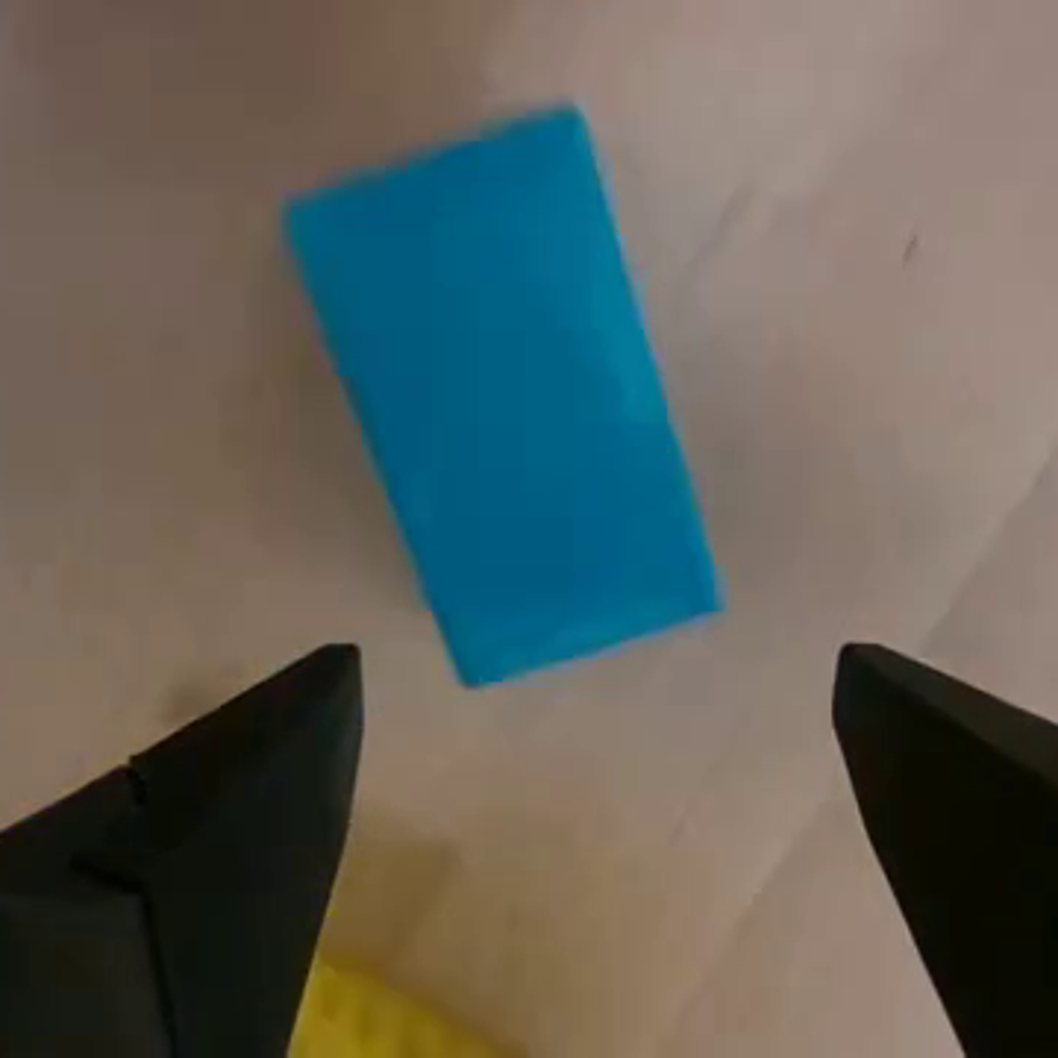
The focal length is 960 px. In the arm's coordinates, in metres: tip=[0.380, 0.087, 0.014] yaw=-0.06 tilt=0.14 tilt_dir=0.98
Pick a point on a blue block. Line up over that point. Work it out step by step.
Blue block: at (504, 436)
Spot straight below the gripper: (600, 650)
Gap right in the image ~ -0.012 m
Gap up in the image ~ 0.027 m
Image right, in the arm's axes = (cos(yaw), sin(yaw)) = (cos(-0.06), sin(-0.06)) = (0.998, -0.060)
Image up, in the arm's axes = (-sin(yaw), cos(yaw)) = (0.060, 0.998)
Move = gap right * image right + gap up * image up = -0.012 * (0.998, -0.060) + 0.027 * (0.060, 0.998) = (-0.010, 0.028) m
New position = tip + move = (0.380, 0.087) + (-0.010, 0.028) = (0.370, 0.115) m
Length of the move = sqrt((-0.010)**2 + 0.028**2) = 0.030 m
Lined up to begin with (within 0.02 m)? 0.030 >= 0.02, so no
